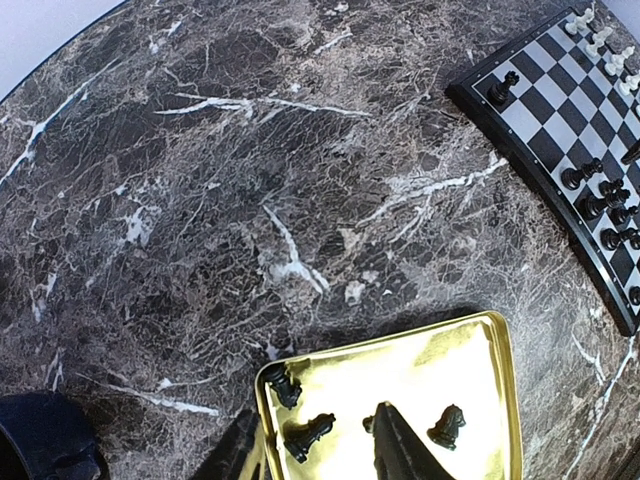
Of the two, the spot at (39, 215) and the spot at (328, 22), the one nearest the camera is the spot at (39, 215).
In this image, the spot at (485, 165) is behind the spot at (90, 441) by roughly 2.4 inches.
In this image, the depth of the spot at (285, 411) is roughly 8.1 inches.
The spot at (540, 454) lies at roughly 7.9 inches from the camera.
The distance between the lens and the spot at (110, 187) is 9.1 inches.
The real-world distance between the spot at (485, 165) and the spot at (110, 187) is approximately 11.5 inches.
